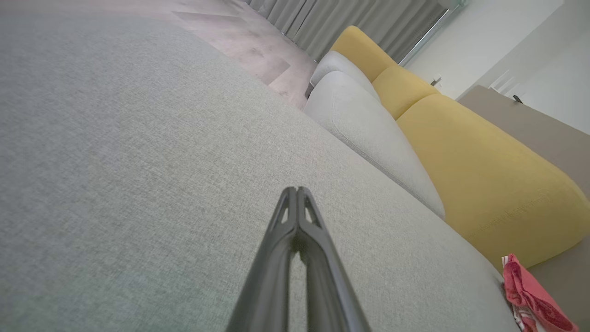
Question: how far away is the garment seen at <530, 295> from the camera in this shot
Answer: 0.391 m

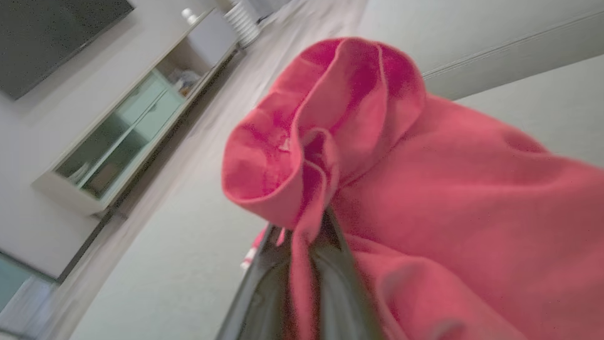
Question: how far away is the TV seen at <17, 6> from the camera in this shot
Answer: 1.837 m

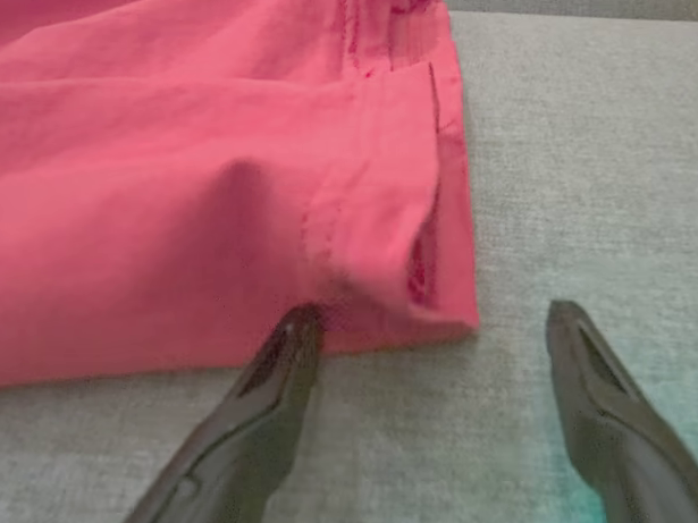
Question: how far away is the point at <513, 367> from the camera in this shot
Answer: 0.102 m

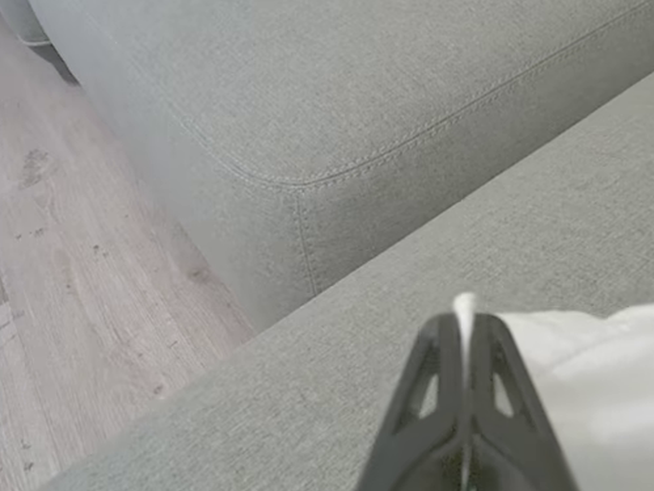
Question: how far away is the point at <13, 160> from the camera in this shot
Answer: 1.377 m

